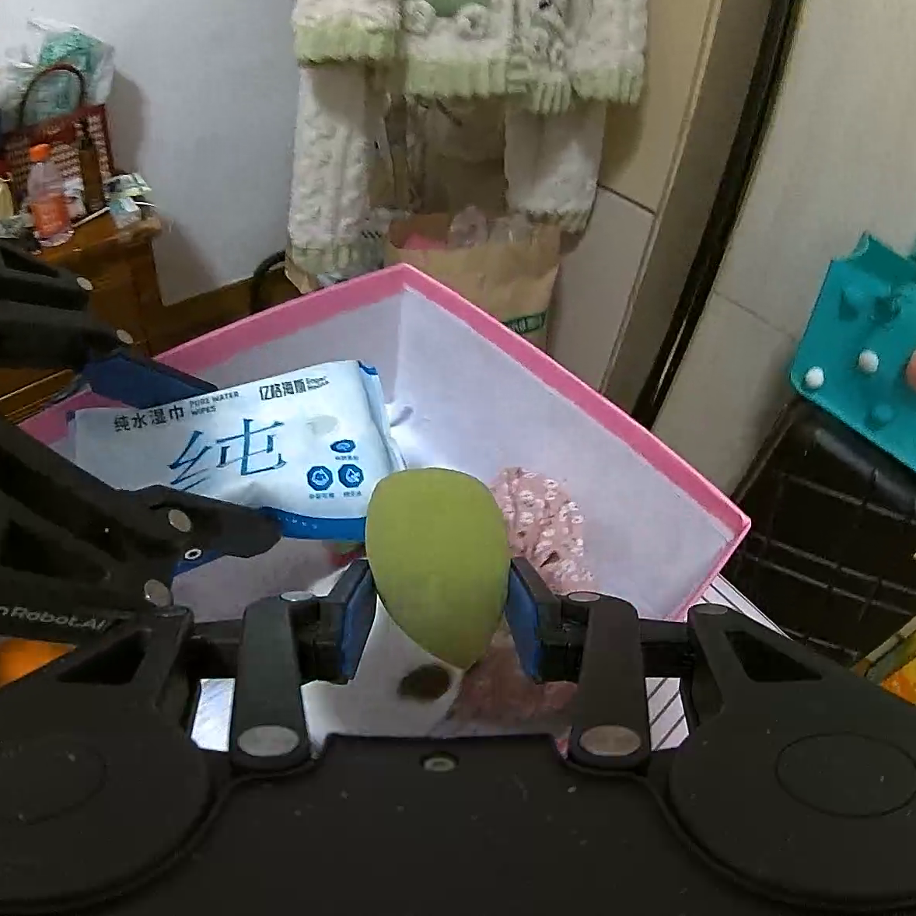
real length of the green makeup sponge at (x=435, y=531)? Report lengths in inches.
1.9 in.
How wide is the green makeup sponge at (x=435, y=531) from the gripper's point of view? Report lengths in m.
0.034 m.
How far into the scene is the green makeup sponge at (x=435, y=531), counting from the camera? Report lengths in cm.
14.3 cm.
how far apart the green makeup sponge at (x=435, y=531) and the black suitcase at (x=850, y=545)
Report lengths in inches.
28.6 in.
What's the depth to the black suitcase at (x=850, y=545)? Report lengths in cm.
61.4 cm.
